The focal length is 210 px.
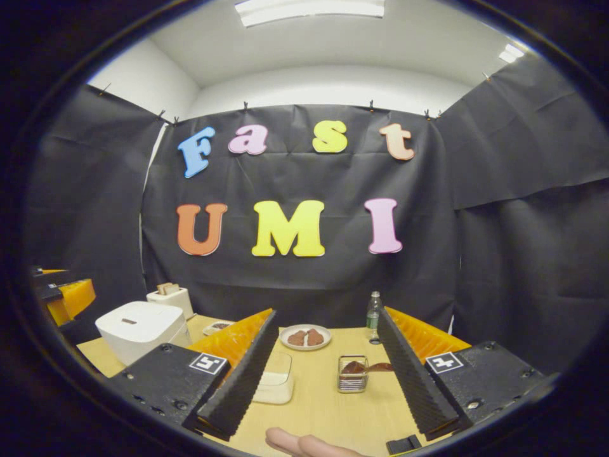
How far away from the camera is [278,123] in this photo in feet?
3.638

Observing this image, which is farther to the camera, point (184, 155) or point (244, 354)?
point (184, 155)

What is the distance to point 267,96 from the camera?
117.5cm

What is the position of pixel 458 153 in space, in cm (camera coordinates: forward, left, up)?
(85.4, -87.9, 50.8)

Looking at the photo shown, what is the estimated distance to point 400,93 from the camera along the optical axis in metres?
1.146

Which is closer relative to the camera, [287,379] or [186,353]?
[186,353]

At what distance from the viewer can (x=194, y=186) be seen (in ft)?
3.511

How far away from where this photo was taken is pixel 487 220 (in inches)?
27.07

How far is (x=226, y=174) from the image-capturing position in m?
1.079

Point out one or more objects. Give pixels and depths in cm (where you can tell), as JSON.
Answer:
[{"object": "dark button", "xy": [129, 321]}, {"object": "wire holder", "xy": [353, 376]}, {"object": "rice box", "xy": [274, 384], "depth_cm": 38.8}, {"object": "bottle", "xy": [372, 315], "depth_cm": 69.0}, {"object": "plate", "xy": [305, 337], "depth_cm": 70.9}]

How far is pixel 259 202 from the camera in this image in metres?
1.051

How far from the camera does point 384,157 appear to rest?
3.416 feet

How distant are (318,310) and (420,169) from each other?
3.422 feet

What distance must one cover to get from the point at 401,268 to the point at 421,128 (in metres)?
1.032

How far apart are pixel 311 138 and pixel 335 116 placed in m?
0.257

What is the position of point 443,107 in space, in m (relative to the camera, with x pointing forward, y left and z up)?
(1.089, -1.104, 1.162)

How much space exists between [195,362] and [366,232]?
101.0 centimetres
